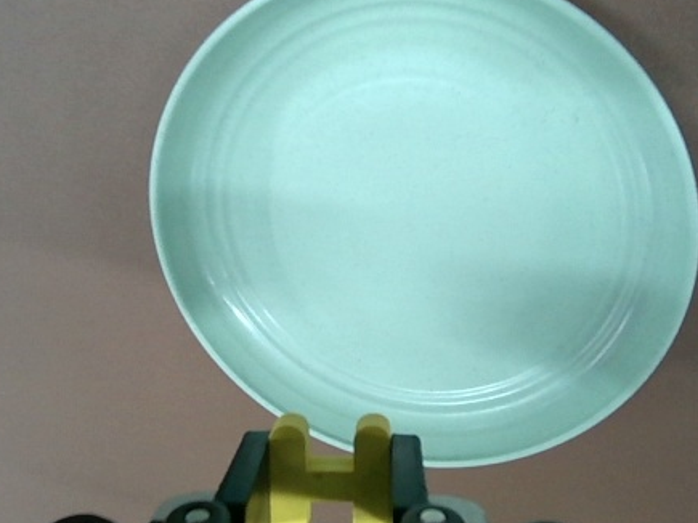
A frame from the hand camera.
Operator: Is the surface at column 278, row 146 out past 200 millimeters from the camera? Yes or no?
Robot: Yes.
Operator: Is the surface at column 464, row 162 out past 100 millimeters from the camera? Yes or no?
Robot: Yes.
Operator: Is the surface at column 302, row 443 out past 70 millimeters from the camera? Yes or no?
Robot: Yes.
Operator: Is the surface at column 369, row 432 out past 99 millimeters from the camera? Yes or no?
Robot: Yes.
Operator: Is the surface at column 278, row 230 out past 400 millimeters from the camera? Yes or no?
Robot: No.
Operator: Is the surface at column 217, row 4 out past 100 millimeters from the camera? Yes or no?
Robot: Yes.
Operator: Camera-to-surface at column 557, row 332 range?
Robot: 244 millimeters.
